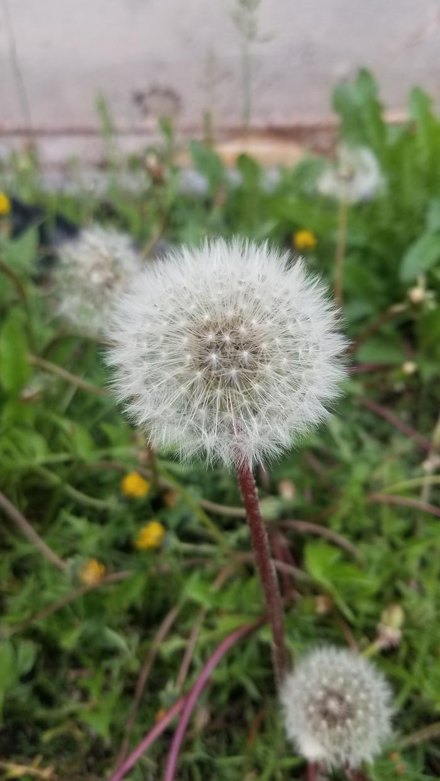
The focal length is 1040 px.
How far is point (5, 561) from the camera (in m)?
0.412
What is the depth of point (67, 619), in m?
0.389
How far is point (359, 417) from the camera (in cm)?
48.6
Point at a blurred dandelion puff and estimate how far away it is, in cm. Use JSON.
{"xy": [337, 707], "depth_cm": 34.9}
